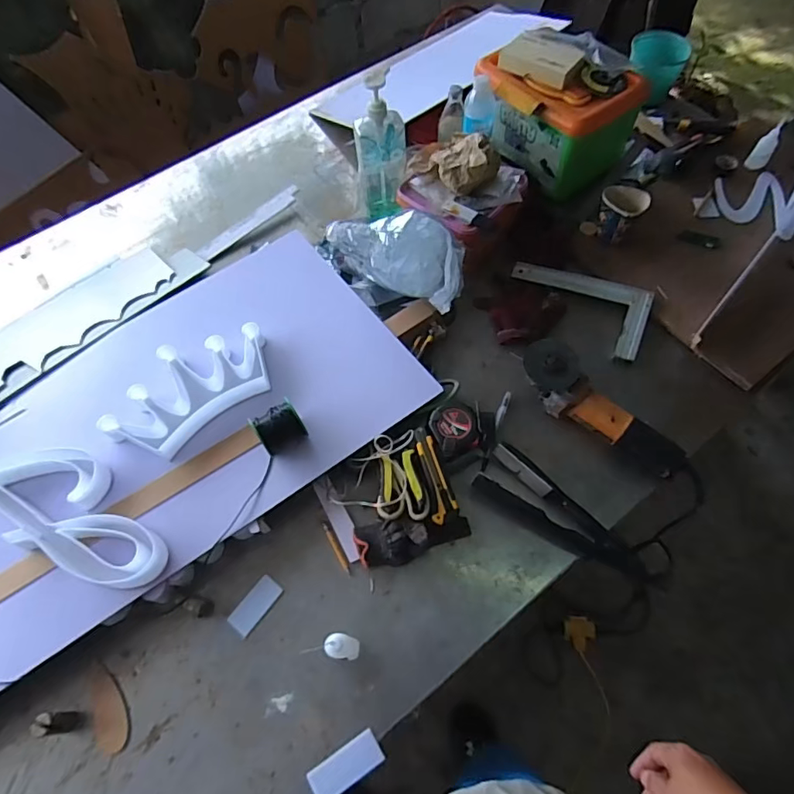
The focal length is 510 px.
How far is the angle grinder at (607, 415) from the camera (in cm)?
79.4
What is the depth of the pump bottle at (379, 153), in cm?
96.9
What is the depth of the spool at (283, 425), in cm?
77.7
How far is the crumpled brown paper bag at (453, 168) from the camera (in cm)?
93.1
